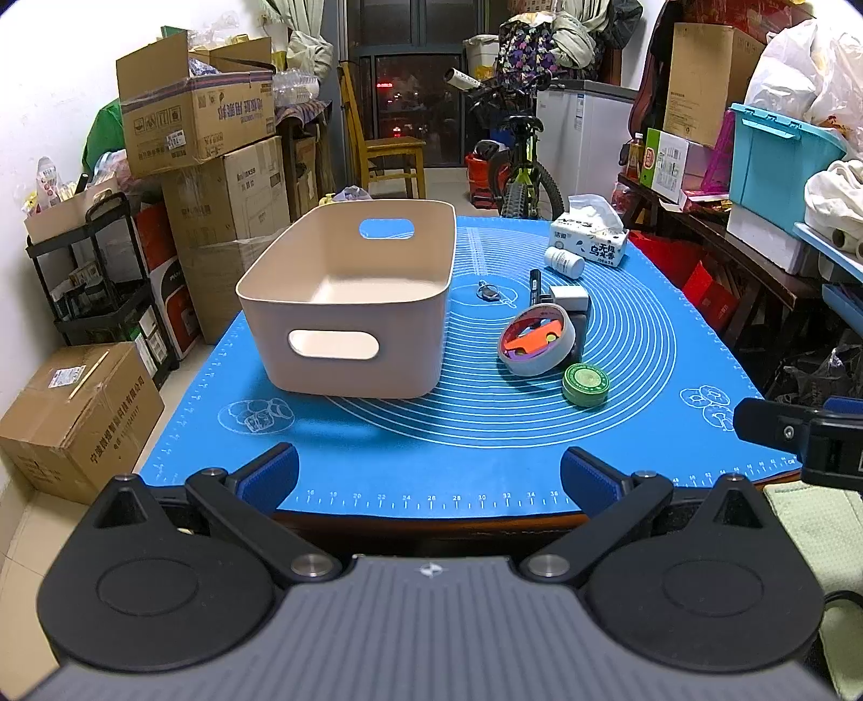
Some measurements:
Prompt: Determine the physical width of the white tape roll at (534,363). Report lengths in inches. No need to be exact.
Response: The white tape roll at (534,363) is approximately 3 inches in width.

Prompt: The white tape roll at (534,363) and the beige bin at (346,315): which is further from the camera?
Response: Between the white tape roll at (534,363) and the beige bin at (346,315), the greater distance from the camera belongs to the white tape roll.

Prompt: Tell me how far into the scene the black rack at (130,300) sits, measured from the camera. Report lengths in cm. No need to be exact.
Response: Relative to the camera, the black rack at (130,300) sits at a depth of 89 centimeters.

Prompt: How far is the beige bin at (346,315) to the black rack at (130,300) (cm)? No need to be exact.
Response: The estimated distance from the black rack at (130,300) to the beige bin at (346,315) is 97 centimeters.

